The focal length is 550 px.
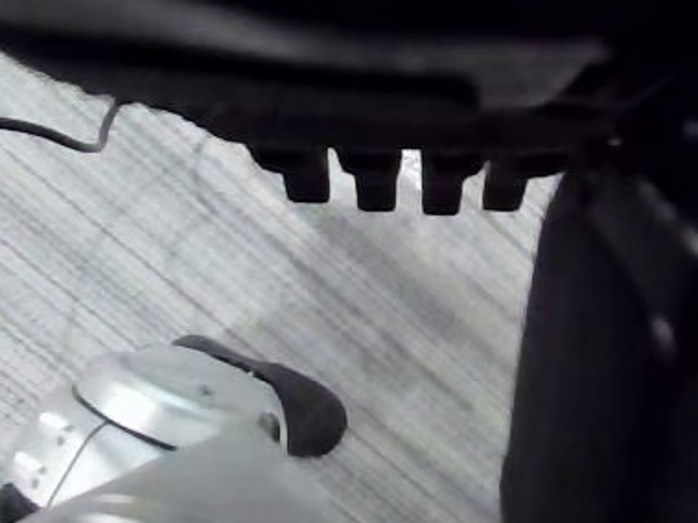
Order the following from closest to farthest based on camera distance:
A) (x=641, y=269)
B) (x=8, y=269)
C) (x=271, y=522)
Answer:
(x=641, y=269), (x=271, y=522), (x=8, y=269)

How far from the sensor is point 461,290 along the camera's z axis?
651 mm

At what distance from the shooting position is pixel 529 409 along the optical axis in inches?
2.50

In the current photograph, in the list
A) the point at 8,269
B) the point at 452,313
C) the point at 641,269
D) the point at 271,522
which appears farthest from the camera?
the point at 452,313

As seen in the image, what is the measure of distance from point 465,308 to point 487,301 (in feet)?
0.102

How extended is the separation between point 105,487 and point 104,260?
43.5 centimetres

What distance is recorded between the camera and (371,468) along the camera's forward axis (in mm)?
620

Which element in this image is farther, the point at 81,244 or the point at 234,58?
the point at 81,244

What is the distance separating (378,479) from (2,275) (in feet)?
1.396

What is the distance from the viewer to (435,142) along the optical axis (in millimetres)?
69

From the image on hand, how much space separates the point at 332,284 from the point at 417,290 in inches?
3.92

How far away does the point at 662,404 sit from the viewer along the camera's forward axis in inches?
1.75

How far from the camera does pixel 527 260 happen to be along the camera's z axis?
0.674m

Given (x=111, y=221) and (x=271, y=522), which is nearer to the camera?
(x=271, y=522)

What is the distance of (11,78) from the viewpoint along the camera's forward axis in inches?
22.39

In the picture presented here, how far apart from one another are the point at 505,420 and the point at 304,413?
0.849ft

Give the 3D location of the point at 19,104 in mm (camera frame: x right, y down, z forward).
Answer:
(-313, -152, 569)

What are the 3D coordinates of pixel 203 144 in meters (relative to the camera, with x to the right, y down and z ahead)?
(-0.150, -0.122, 0.596)

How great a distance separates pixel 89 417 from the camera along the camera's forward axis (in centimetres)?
27.6

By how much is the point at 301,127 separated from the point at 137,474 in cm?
16.2

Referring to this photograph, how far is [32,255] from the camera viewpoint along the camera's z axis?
568 millimetres

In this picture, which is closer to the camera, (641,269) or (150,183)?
(641,269)

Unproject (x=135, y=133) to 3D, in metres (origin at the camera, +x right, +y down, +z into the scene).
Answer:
(-0.213, -0.129, 0.585)
